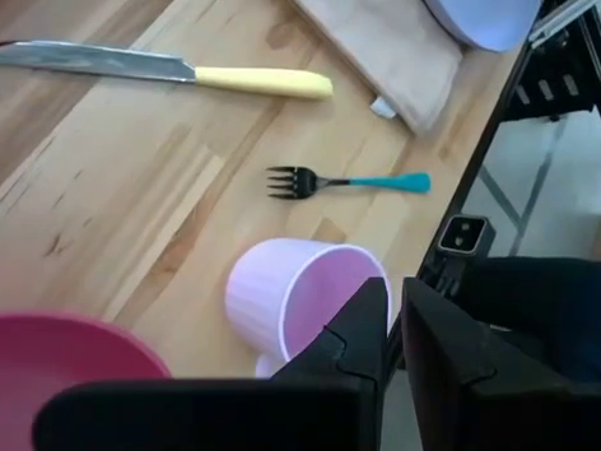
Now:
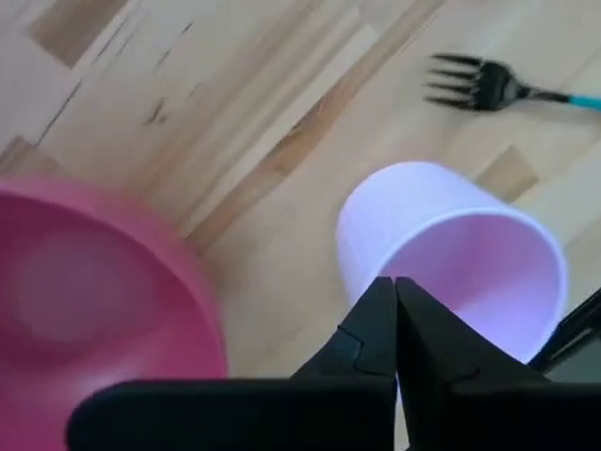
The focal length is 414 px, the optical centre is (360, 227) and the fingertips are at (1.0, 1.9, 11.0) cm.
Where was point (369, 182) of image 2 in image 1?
[245, 259]
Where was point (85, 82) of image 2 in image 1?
out of view
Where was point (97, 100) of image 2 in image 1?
out of view
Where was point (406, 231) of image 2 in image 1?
[290, 278]
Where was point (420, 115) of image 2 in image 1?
[263, 208]
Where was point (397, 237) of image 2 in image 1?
[286, 285]
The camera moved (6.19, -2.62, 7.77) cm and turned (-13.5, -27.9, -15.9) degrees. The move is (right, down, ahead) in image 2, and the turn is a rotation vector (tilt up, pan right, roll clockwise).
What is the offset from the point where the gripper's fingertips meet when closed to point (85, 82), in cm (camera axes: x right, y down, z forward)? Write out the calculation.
In image 1: out of view, so can't triangulate
Depth by eye ≈ 18.6 cm
Right of the camera ≈ -12.5 cm
Down from the camera ≈ -6.6 cm
From the fingertips = (right, down, depth) − fingertips = (-12.5, -6.6, 18.6) − (1.0, 1.9, 11.0) = (-13.5, -8.5, 7.6) cm
Between the fingers? no
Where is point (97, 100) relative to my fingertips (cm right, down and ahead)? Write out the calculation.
In image 1: out of view, so can't triangulate
Depth by eye ≈ 19.0 cm
Right of the camera = (x − centre x) × depth / focal length = (97 − 360) × 19.0 / 414 = -12.1 cm
Down from the camera = (y − centre y) × depth / focal length = (100 − 227) × 19.0 / 414 = -5.8 cm
From the fingertips = (right, down, depth) − fingertips = (-12.1, -5.8, 19.0) − (1.0, 1.9, 11.0) = (-13.1, -7.7, 8.0) cm
Between the fingers? no
